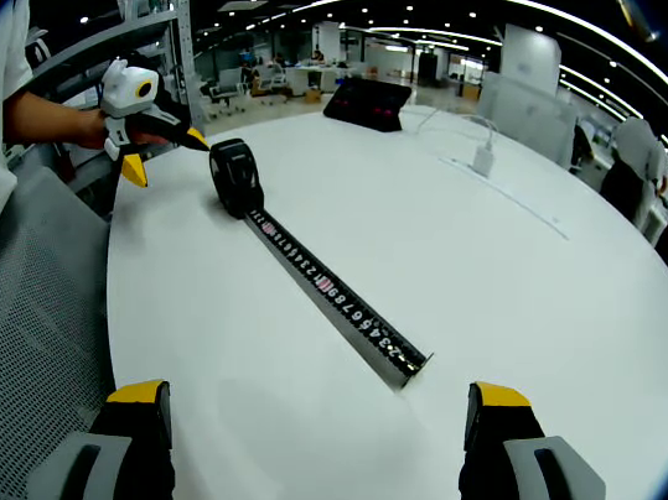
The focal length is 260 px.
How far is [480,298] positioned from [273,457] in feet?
0.681

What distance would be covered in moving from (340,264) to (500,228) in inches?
8.49

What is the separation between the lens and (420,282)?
0.222 meters

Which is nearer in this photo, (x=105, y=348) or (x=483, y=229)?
(x=105, y=348)

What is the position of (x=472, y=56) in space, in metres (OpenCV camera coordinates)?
(3.009, -4.104, 3.848)

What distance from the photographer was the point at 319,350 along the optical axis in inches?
6.93

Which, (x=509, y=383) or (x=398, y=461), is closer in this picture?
(x=398, y=461)

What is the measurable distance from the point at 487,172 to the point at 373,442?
0.454m

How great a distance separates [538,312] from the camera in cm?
19.5

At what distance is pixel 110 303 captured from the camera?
18.8 cm

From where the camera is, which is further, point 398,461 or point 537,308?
point 537,308

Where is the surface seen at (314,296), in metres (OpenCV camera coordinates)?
(-0.016, 0.038, 0.209)

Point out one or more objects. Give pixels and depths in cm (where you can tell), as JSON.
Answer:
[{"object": "mesh chair", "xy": [20, 313]}, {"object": "tape measure", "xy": [236, 177], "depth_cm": 26.7}]

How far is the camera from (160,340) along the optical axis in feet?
0.554

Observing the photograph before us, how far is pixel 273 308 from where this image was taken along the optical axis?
20.0cm

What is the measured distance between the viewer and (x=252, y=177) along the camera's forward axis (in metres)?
0.278

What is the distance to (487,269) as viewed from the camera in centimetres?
23.6

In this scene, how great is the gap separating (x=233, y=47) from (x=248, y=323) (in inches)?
235.51
